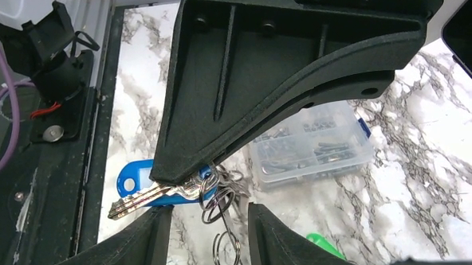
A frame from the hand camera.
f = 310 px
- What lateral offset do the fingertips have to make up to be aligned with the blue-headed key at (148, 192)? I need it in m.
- Should be 0.025 m to the left.
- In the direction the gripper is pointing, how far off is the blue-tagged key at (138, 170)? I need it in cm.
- Around 1.1 cm forward.
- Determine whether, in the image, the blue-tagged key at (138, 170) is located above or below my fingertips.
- The blue-tagged key at (138, 170) appears above the fingertips in the image.
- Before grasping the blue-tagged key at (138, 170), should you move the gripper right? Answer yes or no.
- no
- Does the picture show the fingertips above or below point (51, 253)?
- The fingertips appear above point (51, 253) in the picture.
